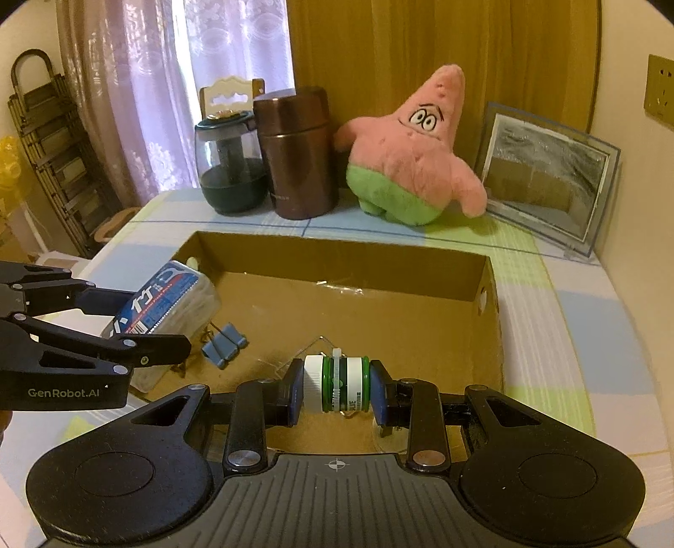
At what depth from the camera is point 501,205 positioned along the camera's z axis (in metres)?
0.42

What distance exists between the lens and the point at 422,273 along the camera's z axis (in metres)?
0.32

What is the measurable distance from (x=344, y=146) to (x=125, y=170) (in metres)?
1.82

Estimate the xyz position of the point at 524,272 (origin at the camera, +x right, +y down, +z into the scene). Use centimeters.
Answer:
(24.0, -2.3, 35.3)

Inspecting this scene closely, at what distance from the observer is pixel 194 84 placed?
1.15 m

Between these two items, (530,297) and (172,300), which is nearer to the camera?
(172,300)

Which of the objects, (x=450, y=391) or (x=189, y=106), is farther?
(x=189, y=106)

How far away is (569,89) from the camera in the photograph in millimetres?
318

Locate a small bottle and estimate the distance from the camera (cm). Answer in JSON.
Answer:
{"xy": [337, 386], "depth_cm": 12.8}

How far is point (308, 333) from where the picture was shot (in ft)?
1.02

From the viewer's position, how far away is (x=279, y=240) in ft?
1.10

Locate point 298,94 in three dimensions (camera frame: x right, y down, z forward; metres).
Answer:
(-0.051, -0.267, 0.368)

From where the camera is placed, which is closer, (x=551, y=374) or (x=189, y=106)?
(x=551, y=374)

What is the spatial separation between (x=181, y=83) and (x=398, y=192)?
1.41 metres

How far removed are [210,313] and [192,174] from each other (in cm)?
162.0

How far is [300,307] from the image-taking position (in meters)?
0.34

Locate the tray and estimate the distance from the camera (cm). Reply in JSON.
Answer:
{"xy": [337, 257], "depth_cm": 33.2}

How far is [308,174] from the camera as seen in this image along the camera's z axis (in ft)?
1.43

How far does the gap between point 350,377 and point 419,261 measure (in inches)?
8.18
